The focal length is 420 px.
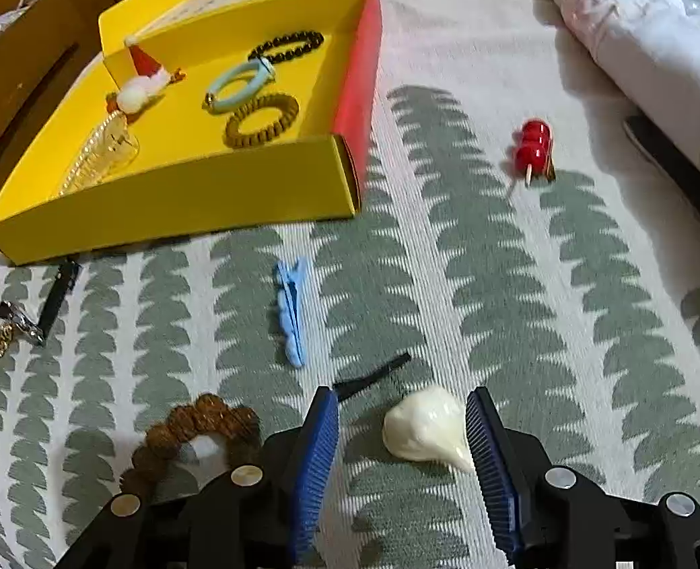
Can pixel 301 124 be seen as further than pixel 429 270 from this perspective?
Yes

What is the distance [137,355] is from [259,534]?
200 millimetres

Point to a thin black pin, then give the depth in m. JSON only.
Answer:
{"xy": [362, 383], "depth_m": 0.192}

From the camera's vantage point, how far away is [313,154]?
189mm

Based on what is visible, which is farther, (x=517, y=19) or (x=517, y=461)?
(x=517, y=19)

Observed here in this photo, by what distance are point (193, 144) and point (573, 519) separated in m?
0.324

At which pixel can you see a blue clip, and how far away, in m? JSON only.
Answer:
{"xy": [291, 311], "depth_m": 0.205}

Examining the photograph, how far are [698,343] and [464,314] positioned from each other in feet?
0.445

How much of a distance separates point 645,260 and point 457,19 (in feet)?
0.959

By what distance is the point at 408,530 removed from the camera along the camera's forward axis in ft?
0.510

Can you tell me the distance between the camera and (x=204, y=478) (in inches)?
7.49

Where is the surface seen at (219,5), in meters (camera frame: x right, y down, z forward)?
(-0.152, -0.303, 0.367)

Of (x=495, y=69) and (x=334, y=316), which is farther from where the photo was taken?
(x=495, y=69)

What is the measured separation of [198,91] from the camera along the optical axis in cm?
34.8

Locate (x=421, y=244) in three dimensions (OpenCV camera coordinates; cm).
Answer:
(3.7, -2.1, 21.5)

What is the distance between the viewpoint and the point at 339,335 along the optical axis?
0.674ft

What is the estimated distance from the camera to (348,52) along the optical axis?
0.329m

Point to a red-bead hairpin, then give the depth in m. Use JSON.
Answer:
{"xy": [533, 149], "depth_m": 0.213}

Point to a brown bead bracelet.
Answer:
[196,436]

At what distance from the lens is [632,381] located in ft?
0.534

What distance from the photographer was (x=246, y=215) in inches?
9.03
